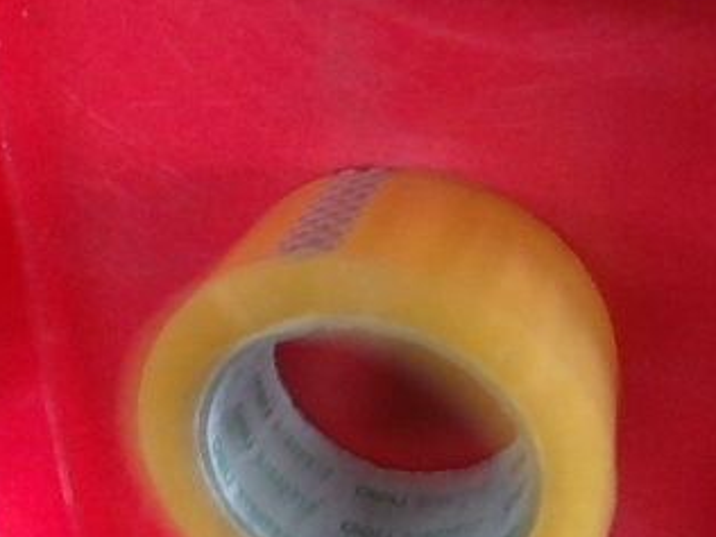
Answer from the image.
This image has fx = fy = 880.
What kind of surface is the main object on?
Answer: A plain, smooth, lightly scuffed surface
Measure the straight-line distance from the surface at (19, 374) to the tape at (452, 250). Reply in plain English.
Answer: From the surface at (19, 374) to the tape at (452, 250) it is 15.7 centimetres.
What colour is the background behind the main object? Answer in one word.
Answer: Red
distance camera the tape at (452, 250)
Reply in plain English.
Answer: In camera coordinates, the tape at (452, 250) has a depth of 17.9 centimetres.
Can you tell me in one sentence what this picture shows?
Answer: A roll of yellowish packing tape with a printed pale core sits on a plain red surface.
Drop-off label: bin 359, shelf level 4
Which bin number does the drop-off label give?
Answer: The label gives bin 359.
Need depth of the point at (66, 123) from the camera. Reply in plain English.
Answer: The distance between the lens and the point at (66, 123) is 23.1 centimetres.
